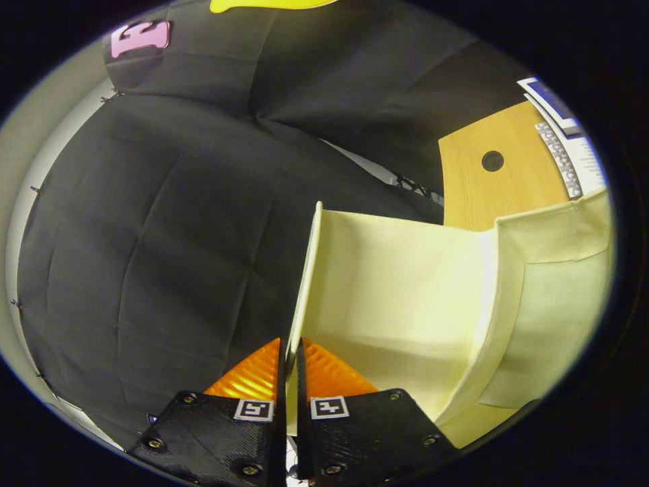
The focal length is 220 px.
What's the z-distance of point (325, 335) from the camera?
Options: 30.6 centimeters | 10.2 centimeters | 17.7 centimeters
17.7 centimeters
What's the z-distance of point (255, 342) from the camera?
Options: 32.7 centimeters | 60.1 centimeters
60.1 centimeters
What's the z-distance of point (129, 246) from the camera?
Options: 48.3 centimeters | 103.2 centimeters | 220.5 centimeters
48.3 centimeters
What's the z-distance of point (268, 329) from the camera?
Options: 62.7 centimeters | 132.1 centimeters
62.7 centimeters
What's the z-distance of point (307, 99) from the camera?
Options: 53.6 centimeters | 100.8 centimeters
53.6 centimeters
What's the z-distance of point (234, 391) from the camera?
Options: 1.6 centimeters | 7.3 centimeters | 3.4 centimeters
7.3 centimeters
